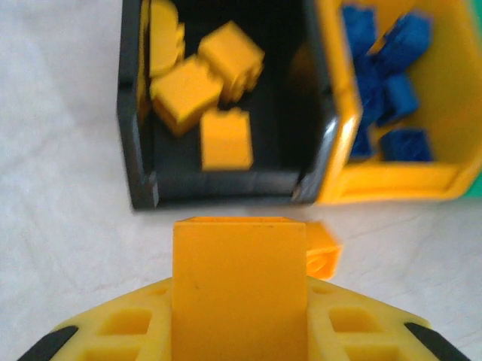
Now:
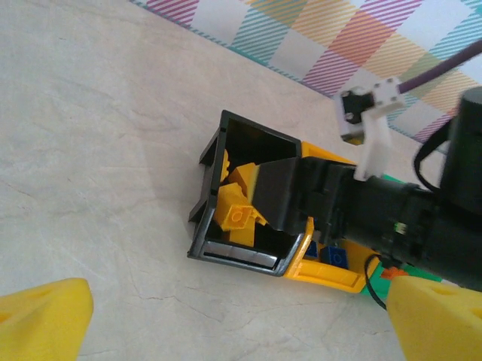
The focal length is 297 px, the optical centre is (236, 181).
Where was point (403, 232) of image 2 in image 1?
moved
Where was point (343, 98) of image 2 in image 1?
out of view
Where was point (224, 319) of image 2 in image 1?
hidden
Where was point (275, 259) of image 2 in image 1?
[294, 177]
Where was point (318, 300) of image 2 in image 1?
[388, 221]
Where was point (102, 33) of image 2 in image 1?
out of view
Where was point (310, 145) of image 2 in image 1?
out of view
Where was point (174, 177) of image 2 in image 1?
[102, 84]
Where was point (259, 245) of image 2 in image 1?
[269, 158]
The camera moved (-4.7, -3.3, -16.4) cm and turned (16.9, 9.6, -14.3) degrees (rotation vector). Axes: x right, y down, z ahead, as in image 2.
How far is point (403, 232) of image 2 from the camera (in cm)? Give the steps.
Same point in image 1: it moved, so can't triangulate
Depth by eye ≈ 19.6 cm
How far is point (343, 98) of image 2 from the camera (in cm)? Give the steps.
Same point in image 1: out of view, so can't triangulate
Depth by eye ≈ 23.2 cm
